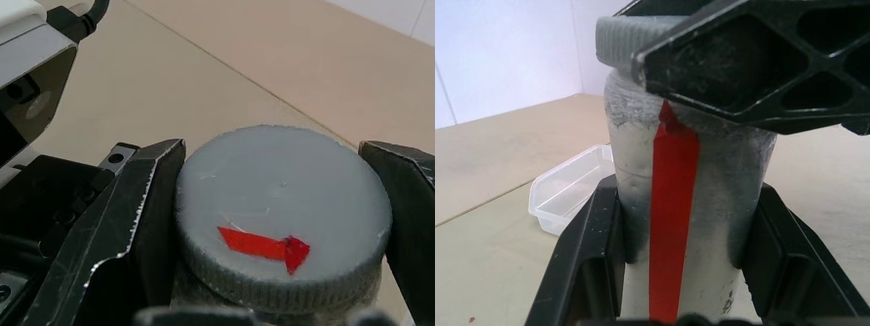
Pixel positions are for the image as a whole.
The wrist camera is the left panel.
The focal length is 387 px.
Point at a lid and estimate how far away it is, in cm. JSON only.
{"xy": [281, 210], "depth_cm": 7.6}
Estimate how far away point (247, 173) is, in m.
0.084
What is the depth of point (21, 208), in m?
0.133
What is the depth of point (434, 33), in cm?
67.4
